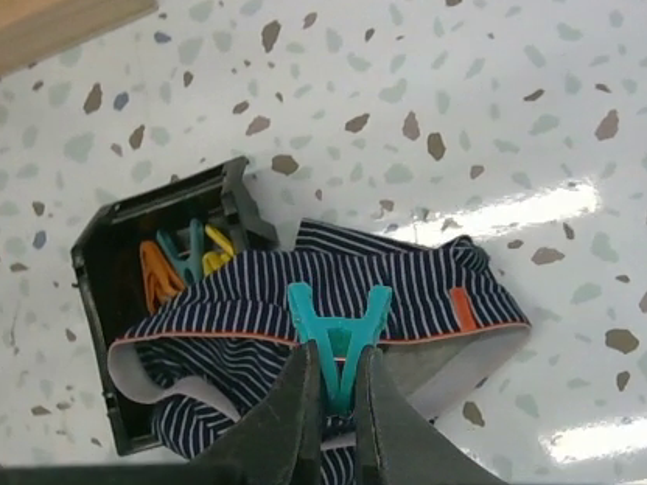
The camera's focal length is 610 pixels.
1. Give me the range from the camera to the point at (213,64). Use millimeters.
About 494 millimeters from the camera.
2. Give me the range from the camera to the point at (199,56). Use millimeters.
About 498 millimeters from the camera.
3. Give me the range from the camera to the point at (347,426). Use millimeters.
About 384 millimeters from the camera.
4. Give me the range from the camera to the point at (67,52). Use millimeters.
About 529 millimeters from the camera.
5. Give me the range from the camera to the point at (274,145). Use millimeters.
About 473 millimeters from the camera.
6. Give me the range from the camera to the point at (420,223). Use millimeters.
About 438 millimeters from the camera.
